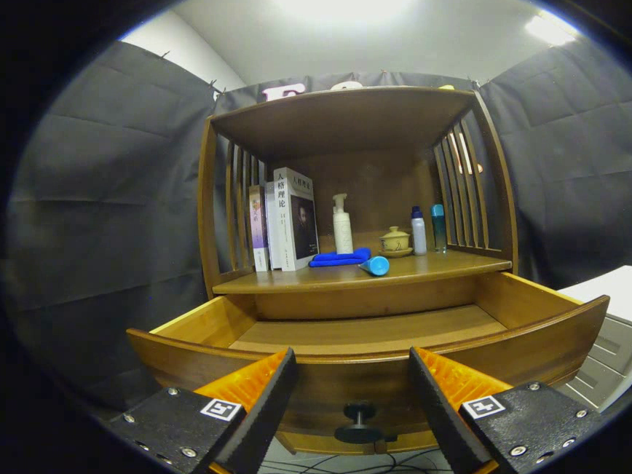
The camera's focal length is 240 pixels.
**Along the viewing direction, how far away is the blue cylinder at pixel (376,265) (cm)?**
36.4 centimetres

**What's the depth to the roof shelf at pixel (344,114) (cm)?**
45.8 centimetres

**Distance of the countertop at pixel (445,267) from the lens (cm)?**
36.2 centimetres

